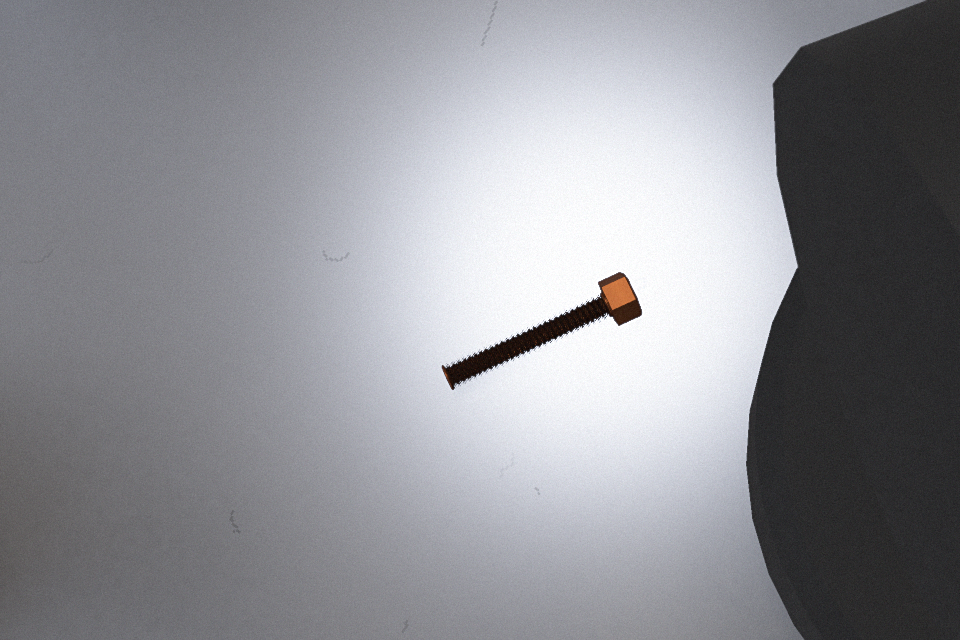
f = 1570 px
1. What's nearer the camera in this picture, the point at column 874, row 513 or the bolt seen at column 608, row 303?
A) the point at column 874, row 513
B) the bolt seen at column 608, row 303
A
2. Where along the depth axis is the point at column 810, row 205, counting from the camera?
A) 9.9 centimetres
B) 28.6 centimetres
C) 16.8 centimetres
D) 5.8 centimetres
C
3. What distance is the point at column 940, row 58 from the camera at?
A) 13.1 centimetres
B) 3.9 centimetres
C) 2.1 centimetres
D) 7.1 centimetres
A
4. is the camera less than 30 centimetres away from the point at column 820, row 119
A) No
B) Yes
B
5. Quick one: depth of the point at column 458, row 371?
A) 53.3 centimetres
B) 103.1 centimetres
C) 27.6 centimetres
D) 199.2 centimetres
C
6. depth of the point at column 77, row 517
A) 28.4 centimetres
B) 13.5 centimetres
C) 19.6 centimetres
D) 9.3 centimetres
A
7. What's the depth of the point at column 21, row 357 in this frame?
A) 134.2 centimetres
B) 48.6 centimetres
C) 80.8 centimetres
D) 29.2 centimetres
D
